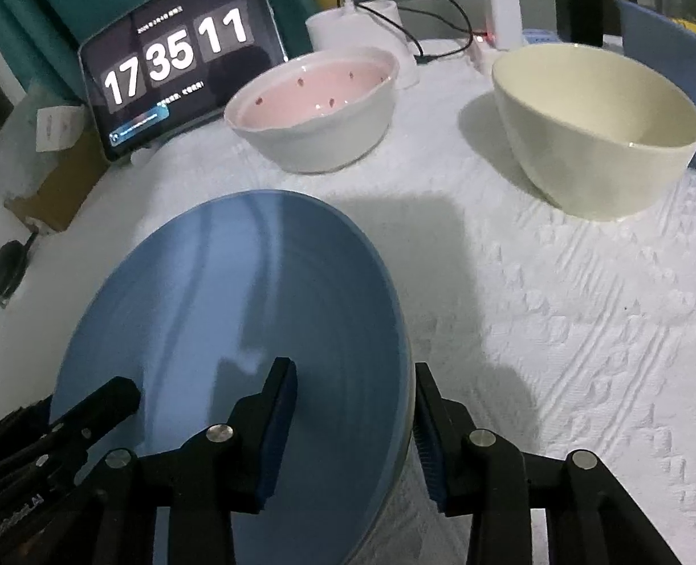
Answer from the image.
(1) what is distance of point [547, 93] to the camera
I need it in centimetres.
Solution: 17.2 centimetres
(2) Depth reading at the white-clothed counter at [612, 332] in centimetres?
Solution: 12.2 centimetres
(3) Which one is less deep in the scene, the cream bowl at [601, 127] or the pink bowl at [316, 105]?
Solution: the cream bowl
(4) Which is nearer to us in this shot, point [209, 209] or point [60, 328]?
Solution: point [209, 209]
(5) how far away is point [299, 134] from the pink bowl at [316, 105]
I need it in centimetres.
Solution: 10.1 centimetres
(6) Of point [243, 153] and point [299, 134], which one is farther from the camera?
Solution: point [243, 153]
